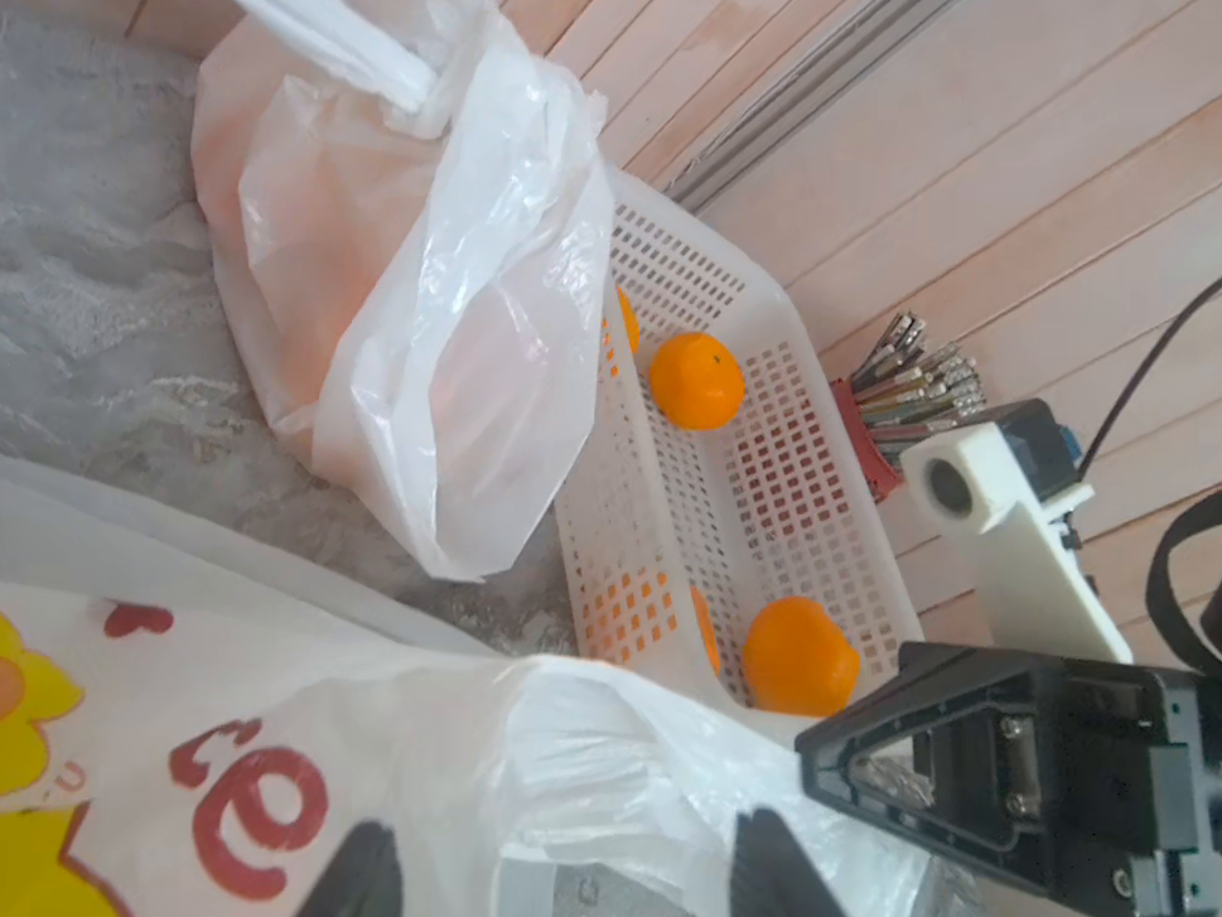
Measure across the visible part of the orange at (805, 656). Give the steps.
Actual span ≈ 7.0 cm
Opposite edges: (744, 649), (859, 663)
Apparent span = √((859 - 744)² + (663 - 649)²) = 116 px
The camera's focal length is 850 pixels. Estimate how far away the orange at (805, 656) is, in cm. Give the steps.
Depth = focal length · actual span / apparent span = 850 · 7.0 / 116 = 51.3 cm
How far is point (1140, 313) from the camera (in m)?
0.658
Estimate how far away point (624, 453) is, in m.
0.441
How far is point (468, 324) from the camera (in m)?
0.342
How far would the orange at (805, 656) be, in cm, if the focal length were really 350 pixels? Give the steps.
Depth = focal length · actual span / apparent span = 350 · 7.0 / 116 = 21.1 cm
